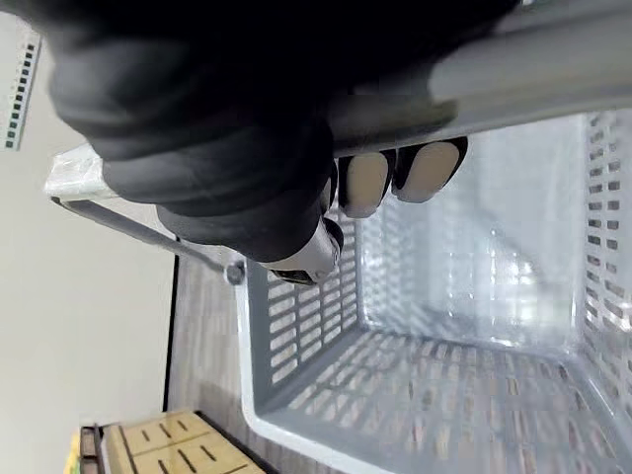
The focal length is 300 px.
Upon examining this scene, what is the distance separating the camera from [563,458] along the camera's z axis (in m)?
0.19

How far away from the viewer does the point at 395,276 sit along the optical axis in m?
0.36

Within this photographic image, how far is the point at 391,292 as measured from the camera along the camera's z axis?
36.2 cm

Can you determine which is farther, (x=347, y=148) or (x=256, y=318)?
(x=256, y=318)

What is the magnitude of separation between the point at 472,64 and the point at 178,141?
52 mm

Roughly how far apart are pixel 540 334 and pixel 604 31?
0.32 metres

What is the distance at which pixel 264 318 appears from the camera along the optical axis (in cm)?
27.8

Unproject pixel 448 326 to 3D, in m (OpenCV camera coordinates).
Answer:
(0.154, 0.086, 0.326)

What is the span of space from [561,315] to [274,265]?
303 mm

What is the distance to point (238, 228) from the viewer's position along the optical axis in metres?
0.07

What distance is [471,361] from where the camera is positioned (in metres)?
0.29

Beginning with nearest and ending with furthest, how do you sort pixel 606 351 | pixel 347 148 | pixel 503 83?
pixel 503 83 < pixel 347 148 < pixel 606 351

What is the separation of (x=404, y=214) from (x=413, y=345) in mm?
146

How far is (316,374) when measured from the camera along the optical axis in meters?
0.30

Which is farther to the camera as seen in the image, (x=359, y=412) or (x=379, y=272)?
(x=379, y=272)

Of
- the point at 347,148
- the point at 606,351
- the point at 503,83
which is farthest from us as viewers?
the point at 606,351

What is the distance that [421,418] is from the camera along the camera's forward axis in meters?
0.24

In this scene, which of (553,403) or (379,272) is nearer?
(553,403)

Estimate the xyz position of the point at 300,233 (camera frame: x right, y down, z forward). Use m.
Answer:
(-0.002, -0.004, 0.081)

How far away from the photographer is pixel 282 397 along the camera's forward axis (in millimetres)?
274

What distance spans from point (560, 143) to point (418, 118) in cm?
28.4

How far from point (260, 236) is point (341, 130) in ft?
0.10

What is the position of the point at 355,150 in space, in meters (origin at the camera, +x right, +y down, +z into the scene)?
(0.012, -0.024, 0.075)
